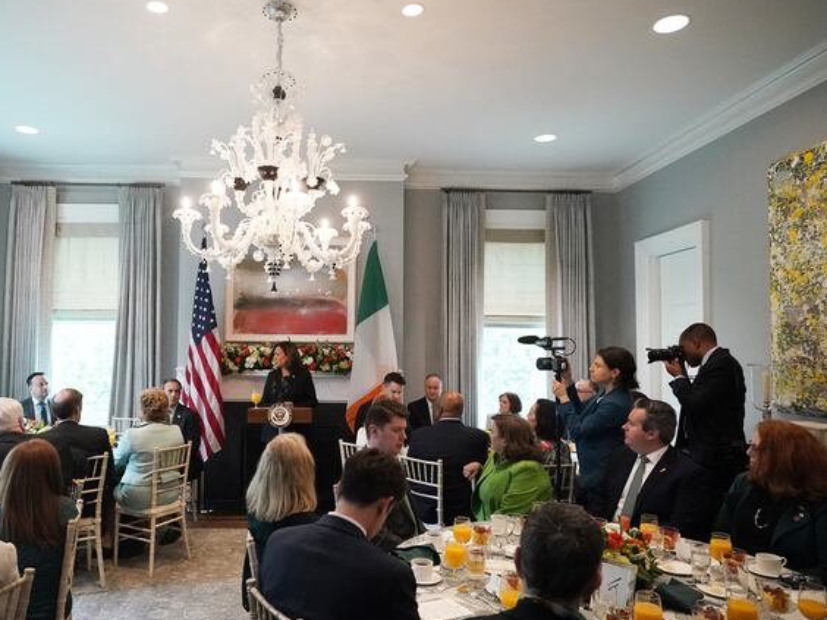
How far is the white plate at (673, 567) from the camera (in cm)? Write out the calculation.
Endpoints: (657, 563), (692, 571)
Actual span ~ 14.8 cm
Apparent span = sqrt((692 - 657)**2 + (571 - 563)**2) = 36 px
Focal length ~ 600 px
Depth = focal length * actual span / apparent span = 600 * 14.8 / 36 = 246.7 cm
